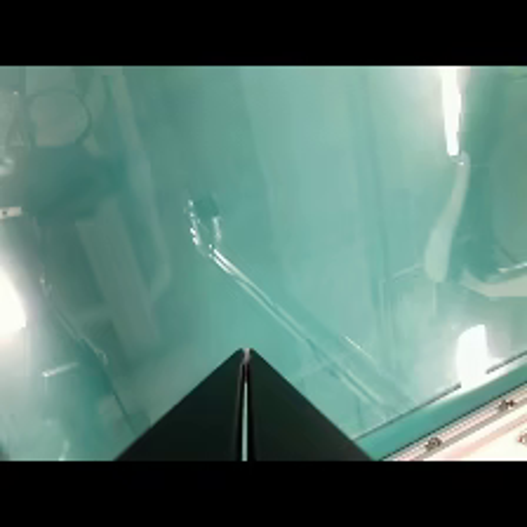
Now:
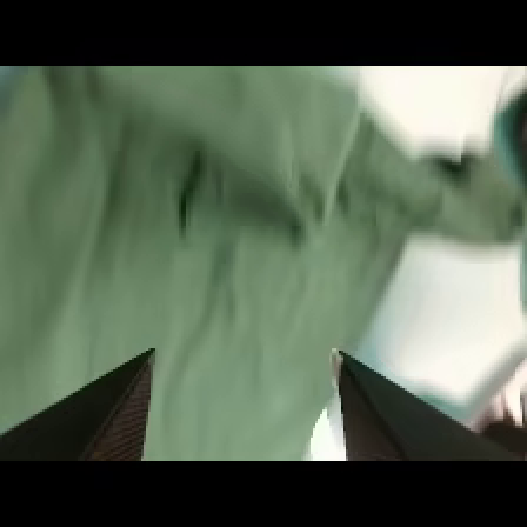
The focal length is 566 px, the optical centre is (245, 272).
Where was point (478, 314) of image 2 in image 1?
out of view
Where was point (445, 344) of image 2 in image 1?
out of view
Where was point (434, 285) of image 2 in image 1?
out of view
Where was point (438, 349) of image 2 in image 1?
out of view
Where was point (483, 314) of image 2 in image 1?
out of view
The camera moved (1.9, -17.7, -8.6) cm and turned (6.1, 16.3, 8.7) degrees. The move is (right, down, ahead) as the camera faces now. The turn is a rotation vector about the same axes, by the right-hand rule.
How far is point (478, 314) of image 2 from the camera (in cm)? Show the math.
In image 1: out of view, so can't triangulate
Depth ≈ 67.5 cm
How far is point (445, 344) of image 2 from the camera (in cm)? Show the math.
In image 1: out of view, so can't triangulate
Depth ≈ 64.0 cm
